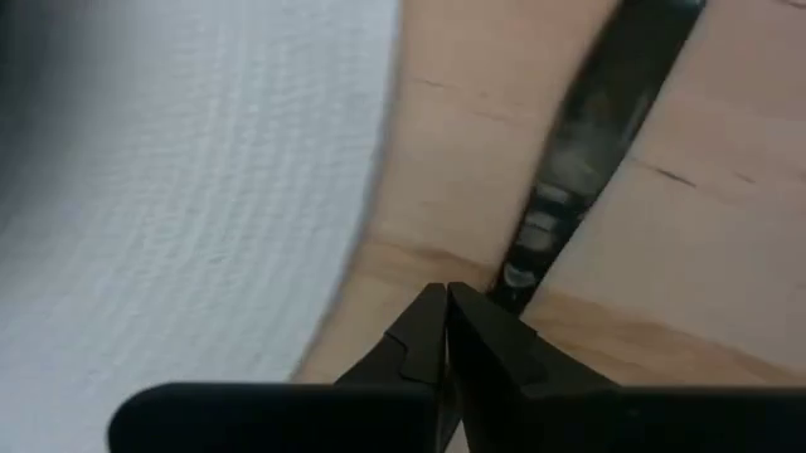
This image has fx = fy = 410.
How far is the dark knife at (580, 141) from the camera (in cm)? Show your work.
Actual size ≈ 2.0 cm
Opposite edges: (553, 127), (619, 162)
Apparent size = √((619 - 553)² + (162 - 127)²) = 75 px
Distance = focal length × actual size / apparent size = 410 × 2.0 / 75 = 10.9 cm
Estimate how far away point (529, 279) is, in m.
0.112
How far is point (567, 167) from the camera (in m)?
0.110
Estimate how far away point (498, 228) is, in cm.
11.4
